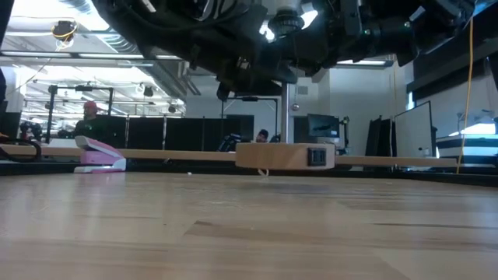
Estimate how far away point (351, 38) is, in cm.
29.0
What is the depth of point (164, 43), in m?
0.337
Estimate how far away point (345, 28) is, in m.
0.289
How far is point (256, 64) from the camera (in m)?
0.326
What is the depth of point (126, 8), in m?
0.328
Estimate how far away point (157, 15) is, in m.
0.324
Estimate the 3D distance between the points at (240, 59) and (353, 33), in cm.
13.2
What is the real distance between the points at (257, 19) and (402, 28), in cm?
22.3
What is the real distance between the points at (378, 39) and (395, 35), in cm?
2.5
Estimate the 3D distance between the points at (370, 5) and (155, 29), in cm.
31.5
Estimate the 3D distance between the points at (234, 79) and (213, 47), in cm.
7.2
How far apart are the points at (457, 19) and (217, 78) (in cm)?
33.9
